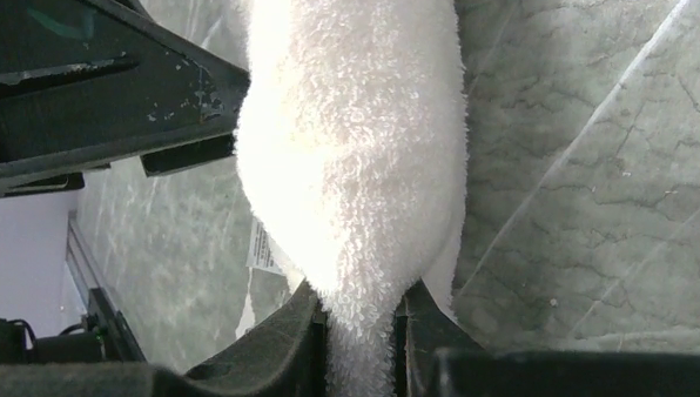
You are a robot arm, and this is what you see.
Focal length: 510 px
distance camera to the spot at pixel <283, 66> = 126 mm
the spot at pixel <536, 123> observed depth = 141 mm
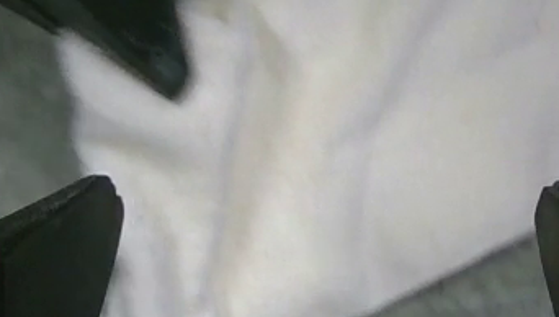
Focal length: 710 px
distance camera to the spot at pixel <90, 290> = 141 mm
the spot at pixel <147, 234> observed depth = 304 mm
